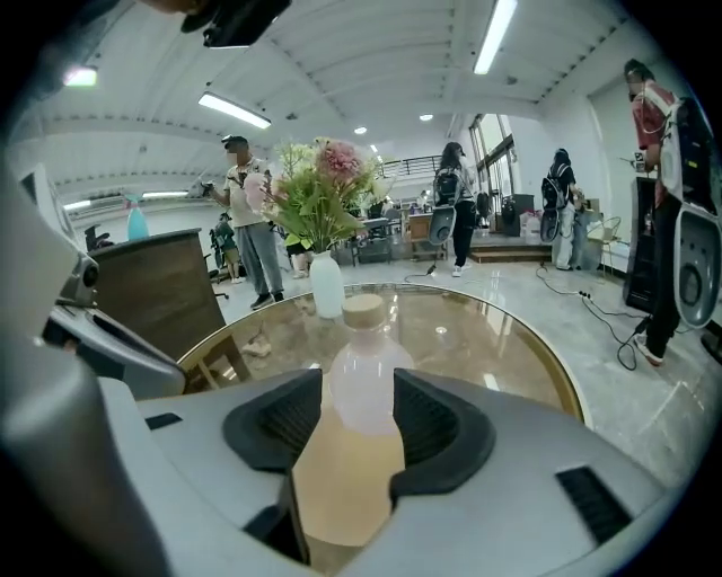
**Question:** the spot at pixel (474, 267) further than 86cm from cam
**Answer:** Yes

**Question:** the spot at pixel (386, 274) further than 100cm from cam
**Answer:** Yes

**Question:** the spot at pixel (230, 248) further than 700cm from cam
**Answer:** No

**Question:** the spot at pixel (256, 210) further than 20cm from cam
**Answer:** Yes

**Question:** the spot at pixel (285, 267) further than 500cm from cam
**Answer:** No

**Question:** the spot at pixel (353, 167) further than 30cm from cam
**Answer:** No

